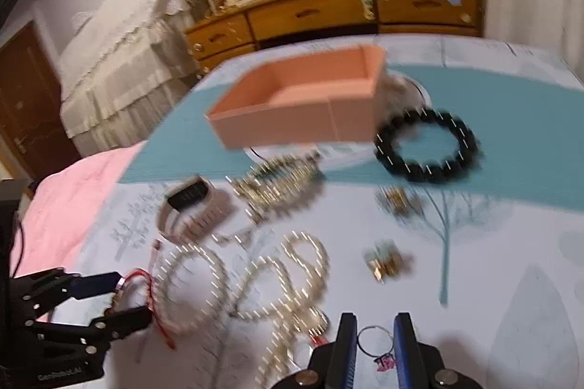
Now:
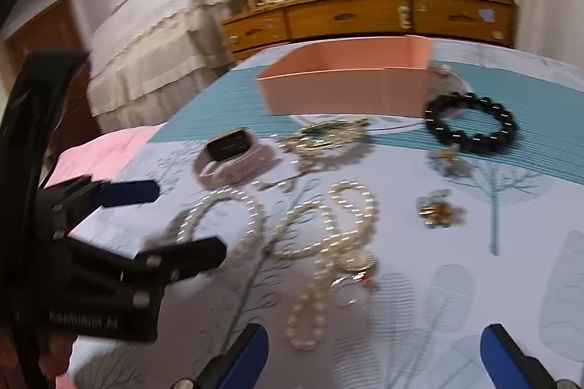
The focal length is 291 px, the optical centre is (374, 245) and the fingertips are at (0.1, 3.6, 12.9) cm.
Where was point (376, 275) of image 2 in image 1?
[328, 335]
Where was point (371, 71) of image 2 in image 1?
[316, 104]
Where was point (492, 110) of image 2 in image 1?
[449, 125]
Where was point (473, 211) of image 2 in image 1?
[423, 257]
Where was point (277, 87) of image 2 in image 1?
[227, 126]
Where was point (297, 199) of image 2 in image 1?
[253, 254]
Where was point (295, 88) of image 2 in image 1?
[244, 125]
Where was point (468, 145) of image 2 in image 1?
[421, 175]
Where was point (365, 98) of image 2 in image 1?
[315, 127]
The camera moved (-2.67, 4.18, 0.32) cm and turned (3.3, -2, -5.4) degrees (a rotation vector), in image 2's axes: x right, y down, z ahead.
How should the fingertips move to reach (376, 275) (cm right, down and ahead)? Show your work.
In image 1: (328, 335)
Lens distortion: small
Without the rotation = (328, 335) rotated by (-3.3, 2, 5.4) degrees = (328, 349)
Parallax in y = 349 - 275 = 74 px
Pixels from centre = 349 - 245 = 104 px
Depth = (focal length * move down - pixels from centre * move ahead) / parallax = (291 * 4.18 - 104 * 0.32) / 74 = (1216.38 - 33.28) / 74 = 1183.1 / 74 = 16.0 cm
Right of the camera = (x - centre x) * depth / focal length = (376 - 374) * 16.0 / 291 = 0.1 cm
Down from the camera = (y - centre y) * depth / focal length = (275 - 245) * 16.0 / 291 = 1.6 cm
From the fingertips = (right, down, depth) - fingertips = (0.1, 1.6, 16.0) - (0.1, 3.6, 12.9) = (0.0, -2.0, 3.1) cm
If I closed now, would that point be between the fingertips? no
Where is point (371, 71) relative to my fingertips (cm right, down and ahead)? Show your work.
In image 1: (316, 104)
Lens distortion: too large to triangulate
Depth ≈ 21.6 cm
Right of the camera ≈ -0.3 cm
Down from the camera ≈ -15.0 cm
From the fingertips = (right, down, depth) - fingertips = (-0.3, -15.0, 21.6) - (0.1, 3.6, 12.9) = (-0.4, -18.6, 8.7) cm
If I closed now, would that point be between the fingertips? no
